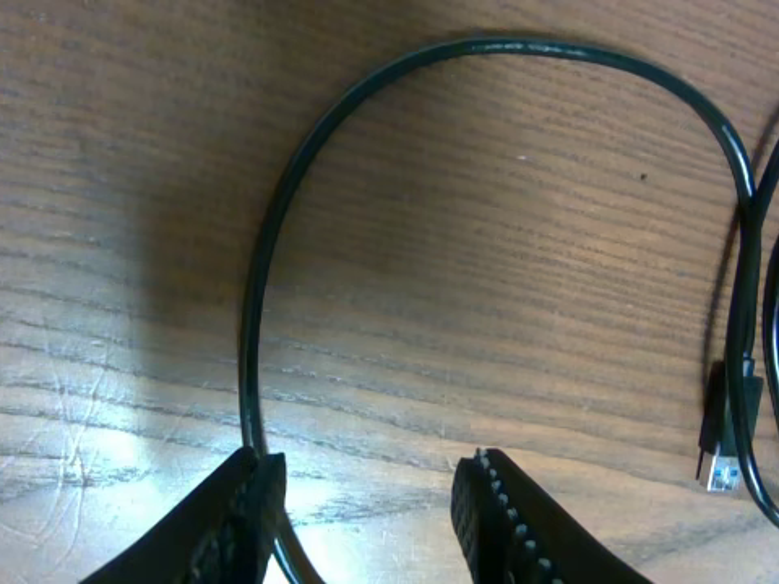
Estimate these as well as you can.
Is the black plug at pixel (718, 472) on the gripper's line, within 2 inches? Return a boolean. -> False
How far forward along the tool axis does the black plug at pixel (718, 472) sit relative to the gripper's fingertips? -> ~6.1 centimetres.
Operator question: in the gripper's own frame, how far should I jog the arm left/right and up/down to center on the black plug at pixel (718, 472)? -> Right: 11.8 centimetres / down: 6.0 centimetres.
